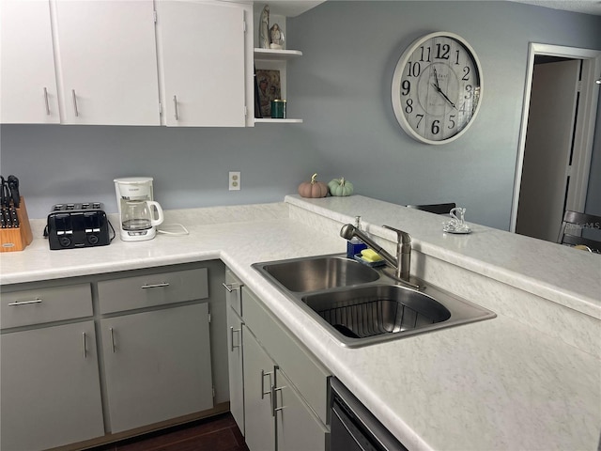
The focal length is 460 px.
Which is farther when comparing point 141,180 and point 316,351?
point 141,180

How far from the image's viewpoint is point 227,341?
7.27ft

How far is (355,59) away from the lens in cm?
287

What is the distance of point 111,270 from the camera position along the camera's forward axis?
75.0 inches

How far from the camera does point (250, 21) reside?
2230 millimetres

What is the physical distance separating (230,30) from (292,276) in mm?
1221

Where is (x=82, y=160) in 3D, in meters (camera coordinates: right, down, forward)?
(-1.11, -0.33, 2.33)

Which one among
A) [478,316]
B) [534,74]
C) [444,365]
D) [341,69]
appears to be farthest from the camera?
[534,74]

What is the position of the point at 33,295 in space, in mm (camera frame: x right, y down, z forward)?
(-1060, 278, 1815)

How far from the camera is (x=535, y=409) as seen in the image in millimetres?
927

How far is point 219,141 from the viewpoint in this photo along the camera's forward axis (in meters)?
2.61

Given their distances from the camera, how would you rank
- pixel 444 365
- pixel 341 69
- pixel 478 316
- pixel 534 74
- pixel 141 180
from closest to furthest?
pixel 444 365 → pixel 478 316 → pixel 141 180 → pixel 341 69 → pixel 534 74

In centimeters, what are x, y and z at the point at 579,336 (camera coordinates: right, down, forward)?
(72, 29, 117)

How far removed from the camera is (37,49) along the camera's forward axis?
6.21 ft

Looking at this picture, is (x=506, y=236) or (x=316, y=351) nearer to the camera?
(x=316, y=351)

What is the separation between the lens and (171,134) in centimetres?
249

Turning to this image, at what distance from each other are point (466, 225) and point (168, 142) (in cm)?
159

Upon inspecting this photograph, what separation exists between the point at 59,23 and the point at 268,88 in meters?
1.09

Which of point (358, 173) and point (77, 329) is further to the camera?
point (358, 173)

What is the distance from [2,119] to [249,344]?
137 cm

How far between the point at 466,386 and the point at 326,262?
100cm

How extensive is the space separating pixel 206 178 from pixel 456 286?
159 centimetres

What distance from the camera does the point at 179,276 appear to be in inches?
81.2
